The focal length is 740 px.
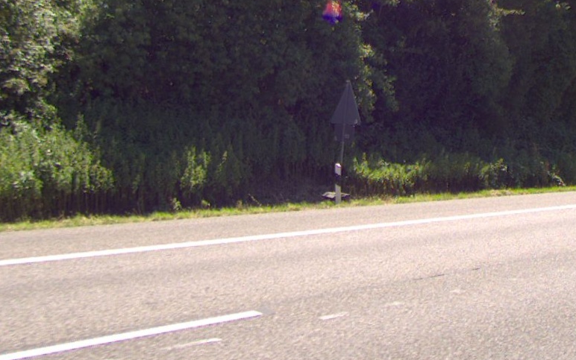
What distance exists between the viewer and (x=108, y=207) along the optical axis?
15744 millimetres

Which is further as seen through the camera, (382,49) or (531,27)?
(531,27)

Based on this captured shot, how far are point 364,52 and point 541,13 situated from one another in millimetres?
10365

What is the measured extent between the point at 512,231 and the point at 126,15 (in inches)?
402

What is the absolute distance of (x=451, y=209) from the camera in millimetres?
15122

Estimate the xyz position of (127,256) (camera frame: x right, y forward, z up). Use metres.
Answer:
(-1.92, 9.04, -0.89)

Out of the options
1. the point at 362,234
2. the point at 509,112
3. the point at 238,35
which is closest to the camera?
the point at 362,234

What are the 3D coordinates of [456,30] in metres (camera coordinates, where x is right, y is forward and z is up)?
(6.10, 26.45, 5.20)

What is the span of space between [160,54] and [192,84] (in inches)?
61.2

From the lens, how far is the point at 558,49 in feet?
101

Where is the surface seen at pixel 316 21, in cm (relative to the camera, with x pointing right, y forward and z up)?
(79, 2015, 419)

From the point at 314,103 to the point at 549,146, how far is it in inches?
487

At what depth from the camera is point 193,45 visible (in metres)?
18.8

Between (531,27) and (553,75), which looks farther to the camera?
(553,75)

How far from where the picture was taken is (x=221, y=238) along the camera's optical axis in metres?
10.8

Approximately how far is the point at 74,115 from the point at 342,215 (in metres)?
6.68

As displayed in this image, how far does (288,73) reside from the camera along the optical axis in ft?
63.8

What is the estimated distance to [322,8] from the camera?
19.7 m

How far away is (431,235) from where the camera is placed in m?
11.2

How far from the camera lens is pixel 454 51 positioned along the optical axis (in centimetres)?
2635

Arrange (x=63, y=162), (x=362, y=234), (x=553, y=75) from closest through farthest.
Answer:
(x=362, y=234), (x=63, y=162), (x=553, y=75)

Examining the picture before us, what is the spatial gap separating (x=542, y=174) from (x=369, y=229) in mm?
15141

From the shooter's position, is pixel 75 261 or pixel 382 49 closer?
pixel 75 261
